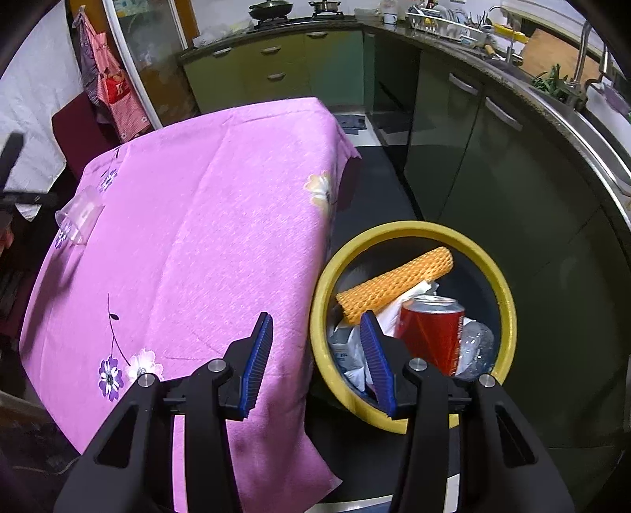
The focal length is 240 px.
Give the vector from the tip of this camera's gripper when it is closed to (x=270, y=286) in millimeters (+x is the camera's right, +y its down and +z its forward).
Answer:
(-37, -14, 72)

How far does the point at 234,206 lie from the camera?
252 mm

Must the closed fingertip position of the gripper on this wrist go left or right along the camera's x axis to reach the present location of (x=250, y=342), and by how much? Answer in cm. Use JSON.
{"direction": "left", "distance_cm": 2.6}

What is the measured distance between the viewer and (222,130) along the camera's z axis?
0.336m

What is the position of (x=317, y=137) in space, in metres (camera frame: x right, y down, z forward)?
(0.005, -0.166, 0.300)

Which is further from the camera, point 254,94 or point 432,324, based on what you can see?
point 254,94

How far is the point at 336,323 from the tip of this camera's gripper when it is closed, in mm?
126

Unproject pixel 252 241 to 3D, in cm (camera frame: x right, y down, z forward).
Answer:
(-5.8, -1.8, 22.7)

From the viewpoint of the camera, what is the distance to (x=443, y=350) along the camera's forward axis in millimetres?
186

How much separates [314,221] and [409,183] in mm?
1048

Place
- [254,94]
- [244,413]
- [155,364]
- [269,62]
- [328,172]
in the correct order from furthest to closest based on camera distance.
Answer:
[254,94]
[269,62]
[328,172]
[155,364]
[244,413]

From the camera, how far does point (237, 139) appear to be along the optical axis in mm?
318

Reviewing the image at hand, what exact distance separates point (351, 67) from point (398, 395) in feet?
6.260

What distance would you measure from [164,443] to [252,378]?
4.1cm

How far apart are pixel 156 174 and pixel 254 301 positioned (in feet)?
0.966

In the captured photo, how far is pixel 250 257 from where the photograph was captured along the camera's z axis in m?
0.218

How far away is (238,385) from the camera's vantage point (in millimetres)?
69

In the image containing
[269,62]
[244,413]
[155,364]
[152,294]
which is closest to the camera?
[244,413]

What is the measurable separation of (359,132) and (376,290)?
1.632 metres

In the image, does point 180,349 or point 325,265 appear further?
point 325,265

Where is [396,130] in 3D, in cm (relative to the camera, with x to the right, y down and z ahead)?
(44.5, -69.8, 111.7)

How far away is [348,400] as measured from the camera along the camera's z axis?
0.623 ft

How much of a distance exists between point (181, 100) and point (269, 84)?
658mm

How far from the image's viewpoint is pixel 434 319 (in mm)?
192

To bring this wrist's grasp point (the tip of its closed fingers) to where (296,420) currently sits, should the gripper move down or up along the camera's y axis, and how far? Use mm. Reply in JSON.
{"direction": "down", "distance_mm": 98}

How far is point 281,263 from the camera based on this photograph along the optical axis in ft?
0.695
